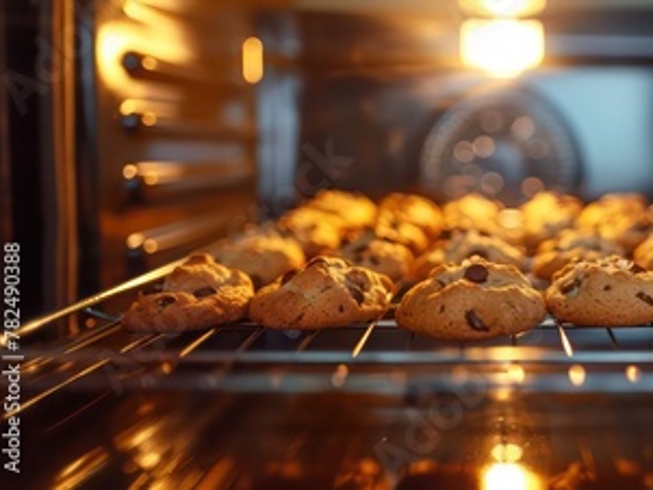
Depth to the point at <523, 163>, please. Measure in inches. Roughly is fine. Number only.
47
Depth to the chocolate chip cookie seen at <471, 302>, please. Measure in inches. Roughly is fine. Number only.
30
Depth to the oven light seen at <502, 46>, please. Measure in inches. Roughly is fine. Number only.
46
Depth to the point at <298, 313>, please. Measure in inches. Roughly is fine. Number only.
30
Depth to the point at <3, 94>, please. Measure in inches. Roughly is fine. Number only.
29
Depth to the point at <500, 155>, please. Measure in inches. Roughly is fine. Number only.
47
